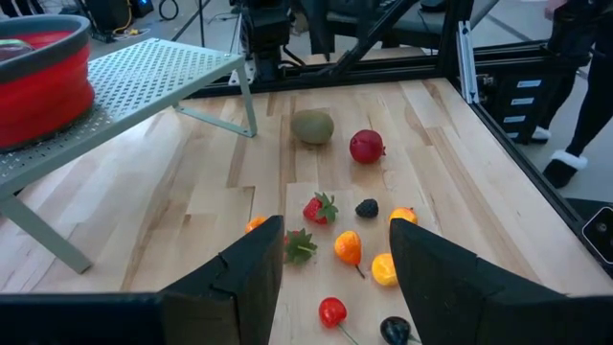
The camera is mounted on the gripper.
the depth at the kiwi at column 312, row 126?
(a) 102.2 cm (b) 46.6 cm (c) 9.7 cm (d) 21.3 cm
Answer: b
Pixel column 104, row 167 from the red apple at column 365, row 146, distance?
(a) 57.9 cm (b) 29.1 cm (c) 41.0 cm
Answer: c
How far does the kiwi at column 312, row 126 sit from pixel column 231, row 221?
(a) 18.5 cm (b) 27.0 cm
Answer: a
